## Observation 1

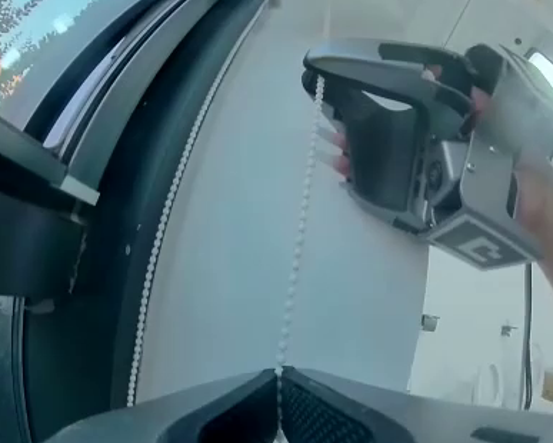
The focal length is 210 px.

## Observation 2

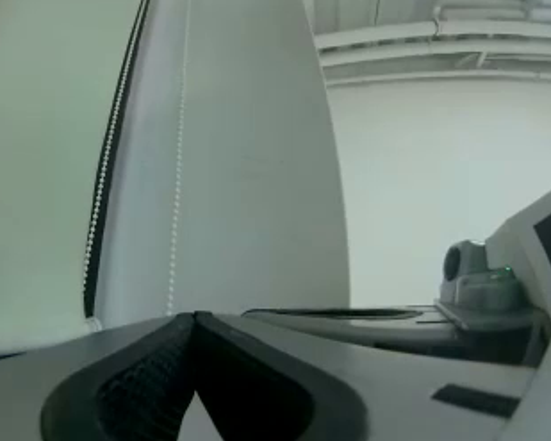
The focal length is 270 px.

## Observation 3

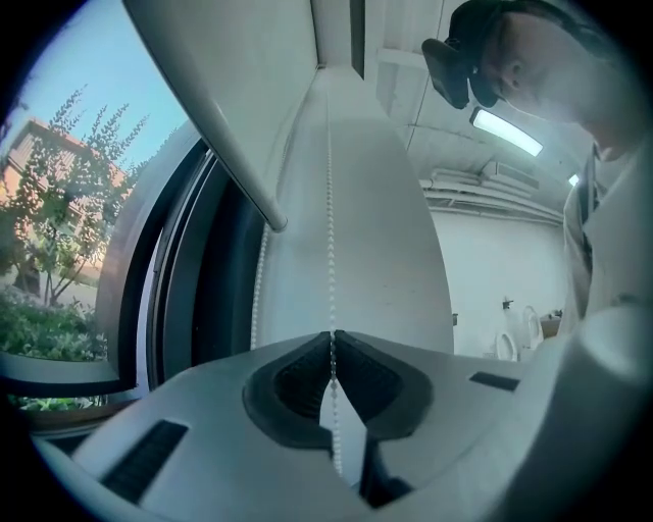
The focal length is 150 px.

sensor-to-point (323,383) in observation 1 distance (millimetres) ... 74
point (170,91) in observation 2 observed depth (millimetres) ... 260
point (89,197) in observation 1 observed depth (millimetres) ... 130
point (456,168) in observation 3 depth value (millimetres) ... 1467
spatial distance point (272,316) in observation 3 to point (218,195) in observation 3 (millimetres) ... 152
